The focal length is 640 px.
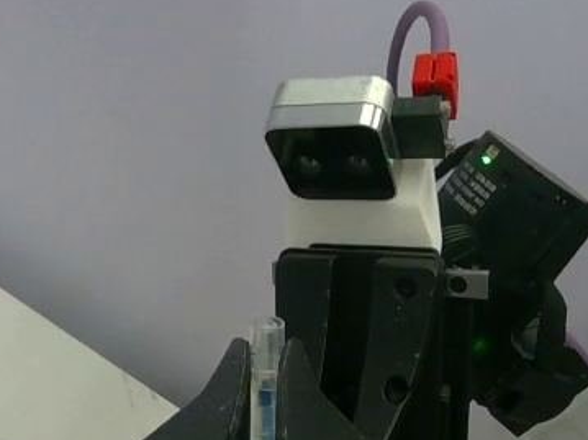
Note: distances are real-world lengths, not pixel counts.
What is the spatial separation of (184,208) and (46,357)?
8.20 inches

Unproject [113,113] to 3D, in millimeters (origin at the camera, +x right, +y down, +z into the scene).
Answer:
(-185, -108, 669)

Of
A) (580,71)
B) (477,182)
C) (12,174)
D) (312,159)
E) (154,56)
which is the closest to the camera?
(312,159)

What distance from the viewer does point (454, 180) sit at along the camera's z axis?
0.293m

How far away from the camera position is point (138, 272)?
2.334 feet

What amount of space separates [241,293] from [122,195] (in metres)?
0.166

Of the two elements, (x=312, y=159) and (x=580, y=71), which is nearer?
(x=312, y=159)

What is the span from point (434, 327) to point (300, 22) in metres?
0.471

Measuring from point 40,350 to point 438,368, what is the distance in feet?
1.741

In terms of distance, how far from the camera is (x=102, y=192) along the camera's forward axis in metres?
0.692

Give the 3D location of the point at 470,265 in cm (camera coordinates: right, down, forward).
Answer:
(7.9, 2.1, 28.5)

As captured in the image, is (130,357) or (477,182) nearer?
(477,182)

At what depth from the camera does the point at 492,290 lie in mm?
294

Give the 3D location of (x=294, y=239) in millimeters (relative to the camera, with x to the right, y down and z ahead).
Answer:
(0, 8, 247)

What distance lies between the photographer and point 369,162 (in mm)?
219

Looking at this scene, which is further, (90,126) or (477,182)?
(90,126)

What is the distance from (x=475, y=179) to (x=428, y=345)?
0.340ft

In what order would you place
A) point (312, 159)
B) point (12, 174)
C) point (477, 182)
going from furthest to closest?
1. point (12, 174)
2. point (477, 182)
3. point (312, 159)

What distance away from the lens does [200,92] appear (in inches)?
25.72

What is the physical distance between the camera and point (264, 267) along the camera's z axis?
69.1cm

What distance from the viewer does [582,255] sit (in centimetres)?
64.6

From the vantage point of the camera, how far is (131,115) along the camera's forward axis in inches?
26.29

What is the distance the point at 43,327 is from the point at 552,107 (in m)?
0.562
